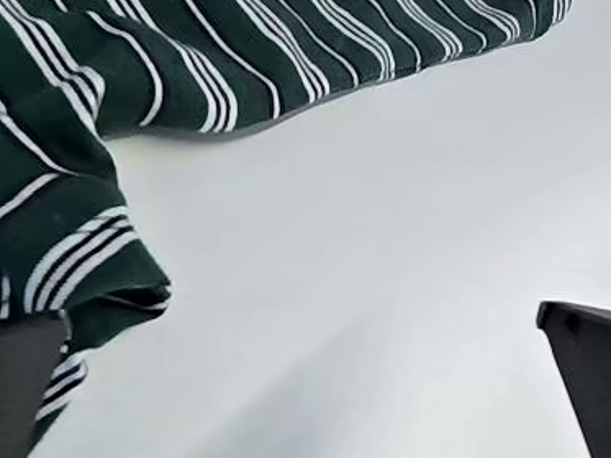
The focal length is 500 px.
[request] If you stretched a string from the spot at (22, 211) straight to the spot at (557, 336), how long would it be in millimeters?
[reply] About 114 mm.
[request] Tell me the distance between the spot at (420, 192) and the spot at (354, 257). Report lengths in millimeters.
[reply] About 43 mm.
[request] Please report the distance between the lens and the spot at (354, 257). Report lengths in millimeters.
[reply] About 165 mm.
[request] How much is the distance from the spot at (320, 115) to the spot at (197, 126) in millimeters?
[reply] About 50 mm.
